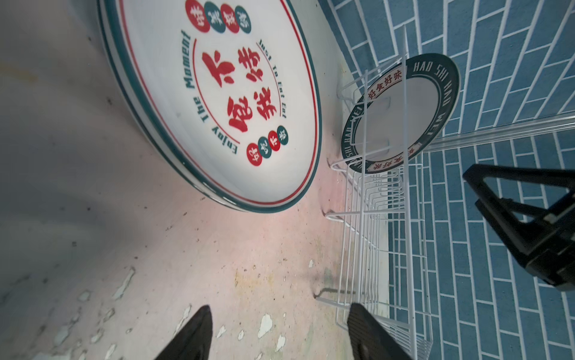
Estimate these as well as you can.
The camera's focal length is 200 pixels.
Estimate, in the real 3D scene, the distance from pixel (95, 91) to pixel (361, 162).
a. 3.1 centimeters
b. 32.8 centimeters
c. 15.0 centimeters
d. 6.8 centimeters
b.
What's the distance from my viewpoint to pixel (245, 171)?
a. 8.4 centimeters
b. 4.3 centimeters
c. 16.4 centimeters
c.
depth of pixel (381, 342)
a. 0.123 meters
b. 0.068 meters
b.
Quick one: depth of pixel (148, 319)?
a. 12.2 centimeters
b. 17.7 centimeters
a.
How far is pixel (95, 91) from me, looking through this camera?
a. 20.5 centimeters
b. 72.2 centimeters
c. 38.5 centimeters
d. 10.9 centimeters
d.
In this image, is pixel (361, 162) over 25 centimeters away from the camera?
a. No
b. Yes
b.
